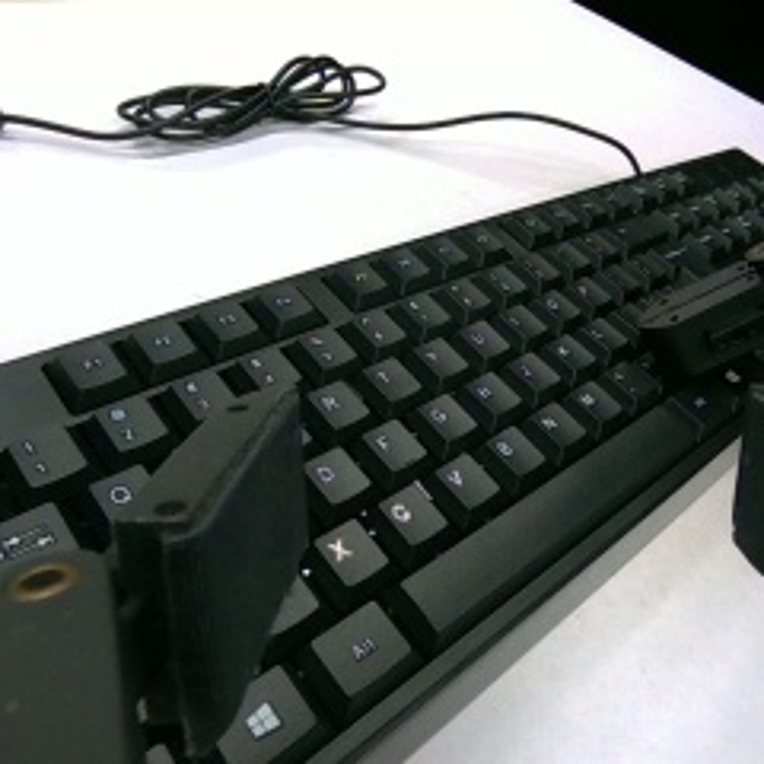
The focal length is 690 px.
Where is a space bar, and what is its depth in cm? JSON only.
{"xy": [450, 593], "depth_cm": 16.0}
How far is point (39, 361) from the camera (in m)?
0.175
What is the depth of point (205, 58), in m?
0.364
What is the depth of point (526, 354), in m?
0.223
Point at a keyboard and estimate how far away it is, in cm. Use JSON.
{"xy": [507, 434], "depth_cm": 19.7}
